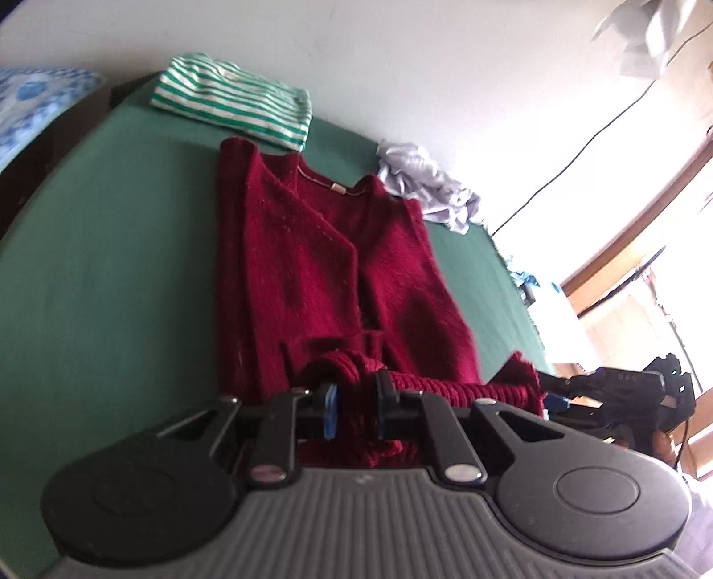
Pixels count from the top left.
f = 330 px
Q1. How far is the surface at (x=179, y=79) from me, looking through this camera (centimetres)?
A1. 34.1

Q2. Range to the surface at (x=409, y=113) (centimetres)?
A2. 65.5

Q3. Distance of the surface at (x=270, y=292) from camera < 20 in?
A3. Yes.

